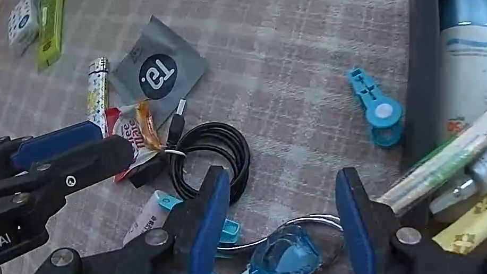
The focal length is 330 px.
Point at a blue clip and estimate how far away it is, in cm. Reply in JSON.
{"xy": [385, 113], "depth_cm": 17.0}
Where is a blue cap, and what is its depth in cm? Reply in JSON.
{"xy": [461, 8], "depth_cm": 17.6}
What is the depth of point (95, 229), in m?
0.223
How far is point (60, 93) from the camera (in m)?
0.283
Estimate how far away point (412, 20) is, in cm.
18.8
